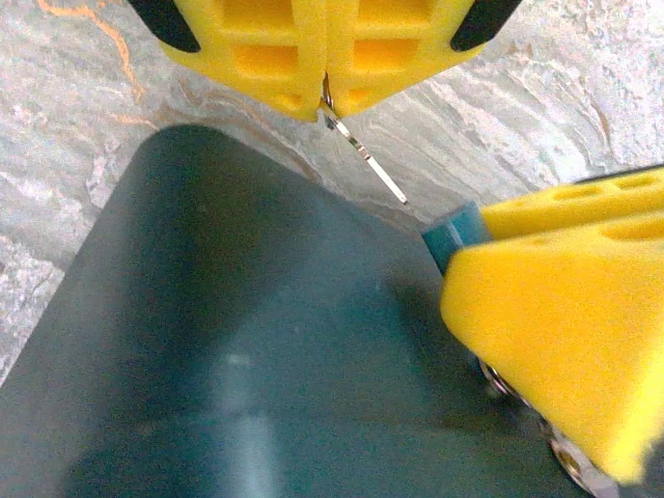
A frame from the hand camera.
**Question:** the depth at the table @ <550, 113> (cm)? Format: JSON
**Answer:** {"estimate_cm": 16.2}

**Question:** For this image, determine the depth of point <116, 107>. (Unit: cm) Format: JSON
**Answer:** {"estimate_cm": 11.4}

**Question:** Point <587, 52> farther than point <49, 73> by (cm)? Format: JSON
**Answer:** {"estimate_cm": 4.9}

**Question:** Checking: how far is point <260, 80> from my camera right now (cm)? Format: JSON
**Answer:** {"estimate_cm": 7.2}

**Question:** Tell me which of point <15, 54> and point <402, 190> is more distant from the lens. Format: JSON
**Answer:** {"estimate": "point <402, 190>"}

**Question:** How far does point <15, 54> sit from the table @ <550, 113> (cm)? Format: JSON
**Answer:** {"estimate_cm": 17.9}

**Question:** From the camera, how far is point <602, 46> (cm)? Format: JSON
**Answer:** {"estimate_cm": 15.5}

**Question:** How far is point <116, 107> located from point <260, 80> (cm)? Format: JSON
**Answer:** {"estimate_cm": 6.4}

